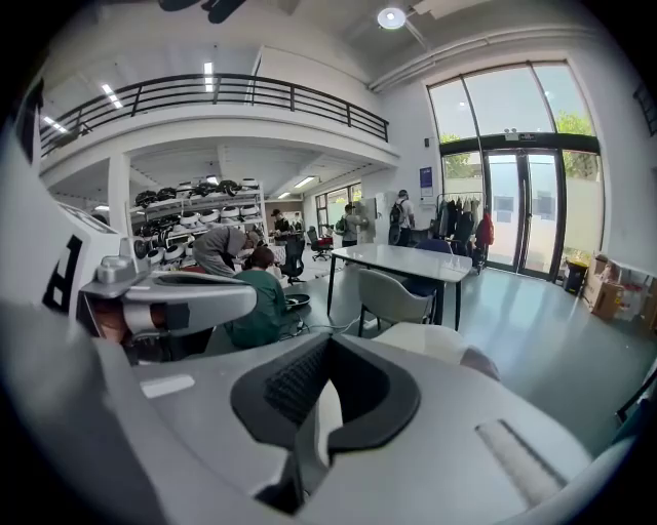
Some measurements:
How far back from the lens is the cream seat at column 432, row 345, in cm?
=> 63 cm
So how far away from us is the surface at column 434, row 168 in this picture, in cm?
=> 264 cm
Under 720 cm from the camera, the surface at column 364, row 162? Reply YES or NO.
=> YES
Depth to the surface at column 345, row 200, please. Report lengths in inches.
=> 217 in
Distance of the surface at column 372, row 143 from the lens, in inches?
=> 106 in
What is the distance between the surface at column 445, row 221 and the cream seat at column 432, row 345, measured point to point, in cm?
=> 282 cm
